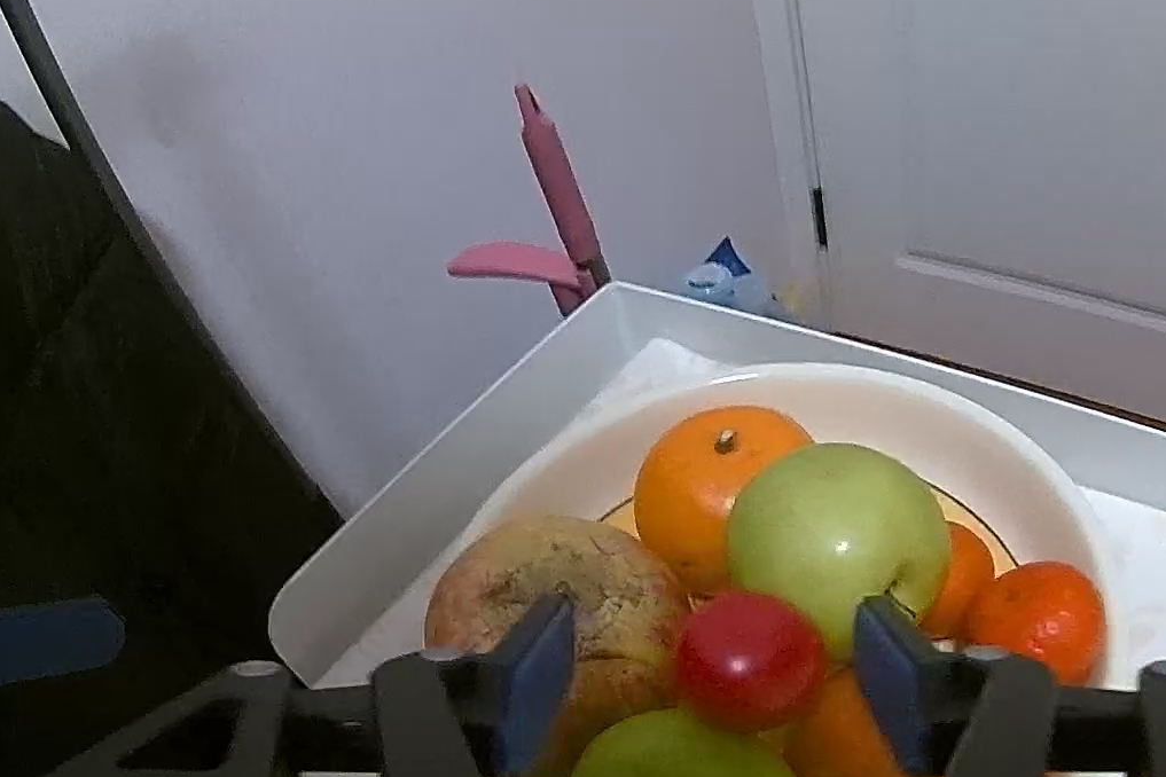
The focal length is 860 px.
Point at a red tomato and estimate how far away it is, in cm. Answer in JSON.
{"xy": [750, 657], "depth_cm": 16.8}
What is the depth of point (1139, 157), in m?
1.008
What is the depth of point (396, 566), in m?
0.284
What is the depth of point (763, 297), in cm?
95.6
